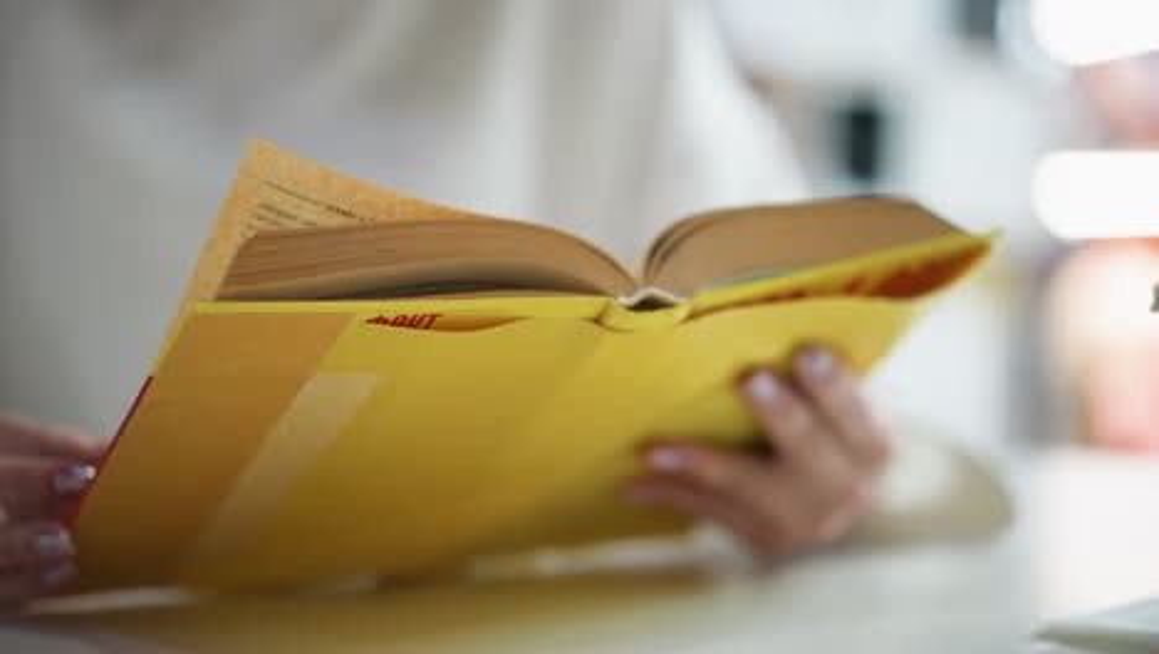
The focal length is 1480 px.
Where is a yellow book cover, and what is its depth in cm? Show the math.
Location: (461, 372)
Edges: (105, 462), (989, 246)
Size in the image = √((989 - 105)² + (462 - 246)²) = 910 px
True size ≈ 26.0 cm
Distance from the camera = focal length × true size / size in the image = 1480 × 26.0 / 910 = 42.3 cm
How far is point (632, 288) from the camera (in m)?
0.414
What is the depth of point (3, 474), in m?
0.425
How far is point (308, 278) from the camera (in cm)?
38.1
